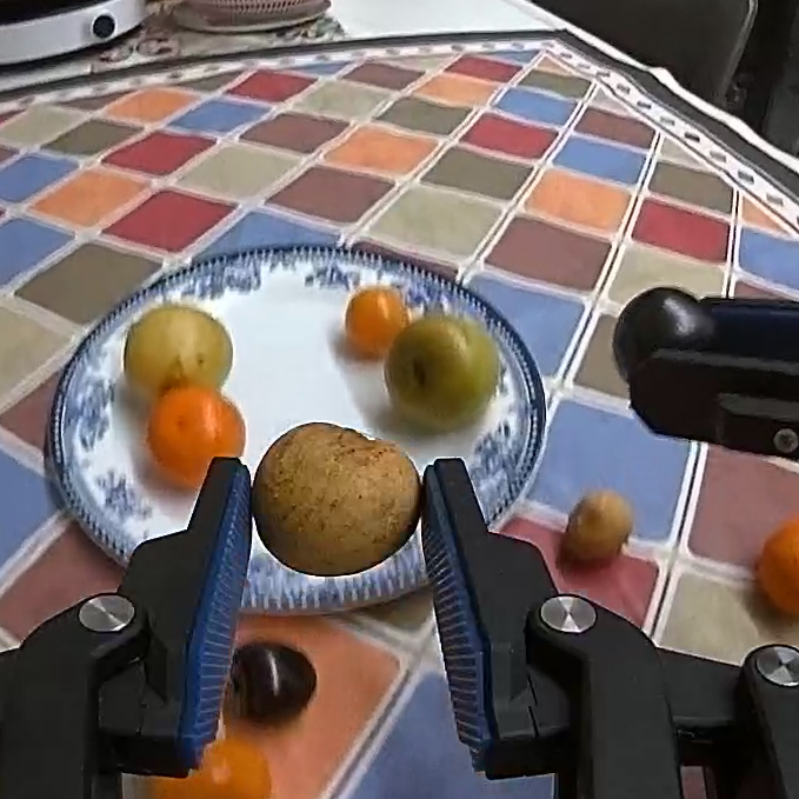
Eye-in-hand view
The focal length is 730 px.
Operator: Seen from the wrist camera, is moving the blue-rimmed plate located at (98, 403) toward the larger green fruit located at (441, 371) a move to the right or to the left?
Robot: right
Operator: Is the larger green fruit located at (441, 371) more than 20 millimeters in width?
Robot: Yep.
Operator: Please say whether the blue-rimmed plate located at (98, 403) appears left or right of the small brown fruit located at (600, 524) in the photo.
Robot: left
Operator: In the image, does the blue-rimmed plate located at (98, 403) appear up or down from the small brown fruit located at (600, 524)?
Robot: up
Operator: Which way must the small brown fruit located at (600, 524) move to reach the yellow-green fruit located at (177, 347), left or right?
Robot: left
